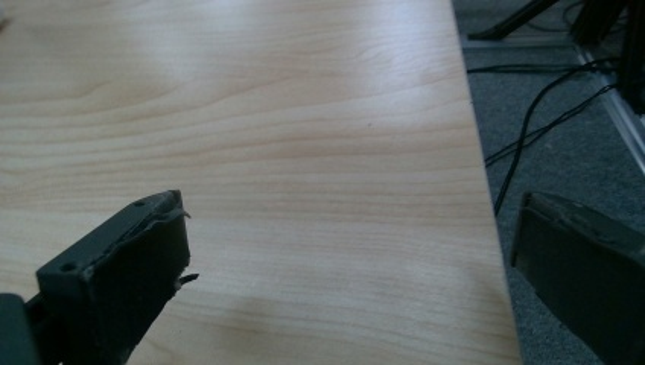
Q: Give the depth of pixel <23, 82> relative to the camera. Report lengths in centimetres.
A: around 19.9 cm
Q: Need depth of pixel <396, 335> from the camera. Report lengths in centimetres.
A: around 9.7 cm
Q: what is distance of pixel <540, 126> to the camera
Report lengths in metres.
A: around 0.939 m
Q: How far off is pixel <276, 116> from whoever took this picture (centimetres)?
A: around 15.6 cm
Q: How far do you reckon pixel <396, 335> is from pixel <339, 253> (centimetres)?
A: around 3.1 cm
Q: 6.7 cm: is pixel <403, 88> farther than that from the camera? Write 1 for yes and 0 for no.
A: 1
